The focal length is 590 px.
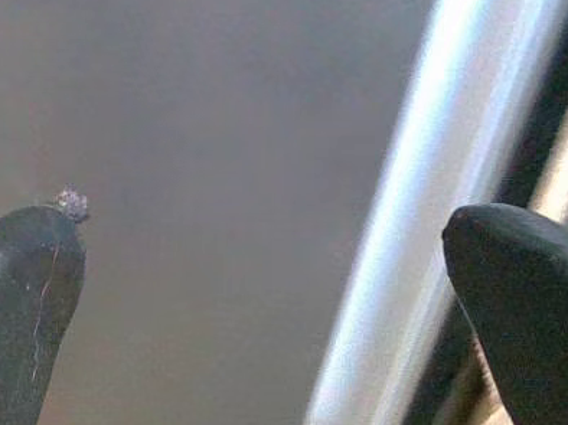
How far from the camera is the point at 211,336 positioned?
259 millimetres

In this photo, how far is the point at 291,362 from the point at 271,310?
0.028 meters

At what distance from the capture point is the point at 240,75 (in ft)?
0.709

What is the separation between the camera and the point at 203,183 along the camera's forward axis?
232mm

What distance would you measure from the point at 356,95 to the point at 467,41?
44 millimetres

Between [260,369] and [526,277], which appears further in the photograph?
[260,369]

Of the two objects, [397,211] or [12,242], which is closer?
[12,242]

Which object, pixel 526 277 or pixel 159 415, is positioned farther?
pixel 159 415

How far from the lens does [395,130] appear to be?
8.84 inches

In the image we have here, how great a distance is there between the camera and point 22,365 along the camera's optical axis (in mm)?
71

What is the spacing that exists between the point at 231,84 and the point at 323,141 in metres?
0.042

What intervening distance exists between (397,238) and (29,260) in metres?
0.192

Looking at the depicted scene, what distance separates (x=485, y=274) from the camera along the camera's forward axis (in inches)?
3.67

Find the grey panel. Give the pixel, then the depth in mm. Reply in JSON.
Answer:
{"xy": [114, 13], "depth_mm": 207}

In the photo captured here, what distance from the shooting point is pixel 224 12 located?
0.207 metres

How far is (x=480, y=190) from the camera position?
0.780 feet

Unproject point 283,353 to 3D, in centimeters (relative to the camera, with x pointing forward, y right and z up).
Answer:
(26.3, -0.1, -6.3)

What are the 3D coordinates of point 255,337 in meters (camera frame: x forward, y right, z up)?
(0.259, -0.013, -0.055)
